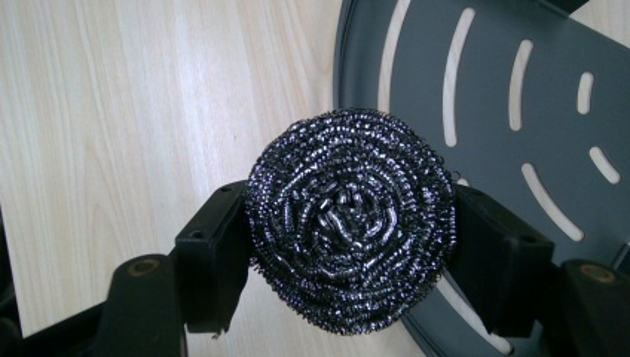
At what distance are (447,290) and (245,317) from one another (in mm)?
130

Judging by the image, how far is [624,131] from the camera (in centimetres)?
19.5

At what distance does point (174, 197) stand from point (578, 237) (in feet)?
0.845

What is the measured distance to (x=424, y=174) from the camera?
0.232 ft

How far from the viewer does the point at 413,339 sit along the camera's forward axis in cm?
20.3

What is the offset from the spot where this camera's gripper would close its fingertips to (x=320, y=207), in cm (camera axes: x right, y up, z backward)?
(-0.8, 0.0, 4.3)

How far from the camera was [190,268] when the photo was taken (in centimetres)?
6.6

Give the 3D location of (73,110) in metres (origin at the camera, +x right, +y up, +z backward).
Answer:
(-0.164, 0.046, -0.219)

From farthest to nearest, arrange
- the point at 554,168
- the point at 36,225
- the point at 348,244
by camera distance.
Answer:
the point at 36,225 > the point at 554,168 > the point at 348,244

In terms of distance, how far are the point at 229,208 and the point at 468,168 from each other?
171mm

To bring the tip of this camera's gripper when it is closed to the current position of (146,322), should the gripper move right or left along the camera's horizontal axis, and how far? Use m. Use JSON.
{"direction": "left", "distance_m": 0.035}

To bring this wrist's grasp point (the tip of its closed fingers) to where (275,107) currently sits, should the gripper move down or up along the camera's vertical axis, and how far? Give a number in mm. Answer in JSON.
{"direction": "up", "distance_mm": 52}

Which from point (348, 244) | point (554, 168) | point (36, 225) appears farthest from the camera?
point (36, 225)

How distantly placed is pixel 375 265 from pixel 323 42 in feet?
0.573

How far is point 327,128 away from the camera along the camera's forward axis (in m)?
0.072

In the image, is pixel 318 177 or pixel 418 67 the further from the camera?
pixel 418 67

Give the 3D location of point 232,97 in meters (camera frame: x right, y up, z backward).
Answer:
(-0.054, 0.053, -0.212)

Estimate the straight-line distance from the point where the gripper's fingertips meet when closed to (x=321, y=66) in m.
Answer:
0.124

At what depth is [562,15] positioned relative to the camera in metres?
0.197

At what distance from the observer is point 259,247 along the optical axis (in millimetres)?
75

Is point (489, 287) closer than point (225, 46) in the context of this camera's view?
Yes

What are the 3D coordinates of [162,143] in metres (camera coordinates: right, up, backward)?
(-0.101, 0.023, -0.215)

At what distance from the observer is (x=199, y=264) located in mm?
65

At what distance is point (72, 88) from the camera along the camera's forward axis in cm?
21.9

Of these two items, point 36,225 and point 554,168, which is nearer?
point 554,168

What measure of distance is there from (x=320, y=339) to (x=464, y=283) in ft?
0.499

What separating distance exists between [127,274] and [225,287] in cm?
2.0
